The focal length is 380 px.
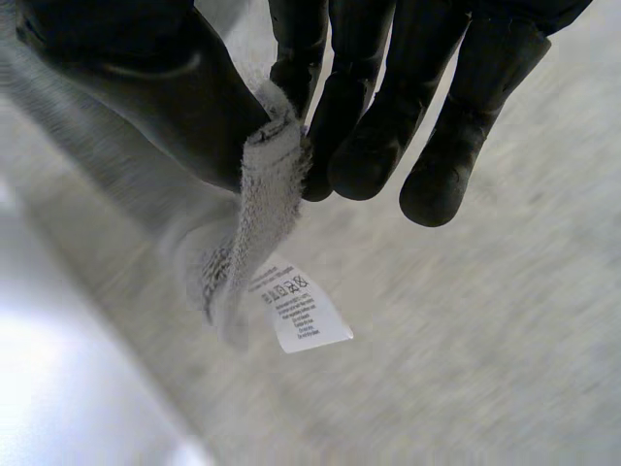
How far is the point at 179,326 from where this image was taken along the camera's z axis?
603 mm

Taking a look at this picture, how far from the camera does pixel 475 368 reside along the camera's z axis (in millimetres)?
505

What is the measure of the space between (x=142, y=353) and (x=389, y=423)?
15.56 inches

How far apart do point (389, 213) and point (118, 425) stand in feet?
1.523

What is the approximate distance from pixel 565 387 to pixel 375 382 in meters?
0.238

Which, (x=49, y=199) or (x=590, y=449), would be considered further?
(x=49, y=199)

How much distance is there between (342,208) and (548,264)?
0.284m

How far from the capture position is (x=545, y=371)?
487 mm

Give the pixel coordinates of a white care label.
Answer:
[296, 310]

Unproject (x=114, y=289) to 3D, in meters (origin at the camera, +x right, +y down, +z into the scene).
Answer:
(-0.320, 0.100, 0.635)

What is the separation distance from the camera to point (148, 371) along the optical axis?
60.6cm

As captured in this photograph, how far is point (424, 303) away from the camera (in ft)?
1.726

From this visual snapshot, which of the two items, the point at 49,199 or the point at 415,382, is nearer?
the point at 415,382

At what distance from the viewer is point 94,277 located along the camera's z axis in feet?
2.117

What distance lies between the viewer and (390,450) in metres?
0.519

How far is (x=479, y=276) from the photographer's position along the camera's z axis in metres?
0.515

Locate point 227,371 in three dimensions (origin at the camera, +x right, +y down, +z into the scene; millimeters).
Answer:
(-121, 215, 579)
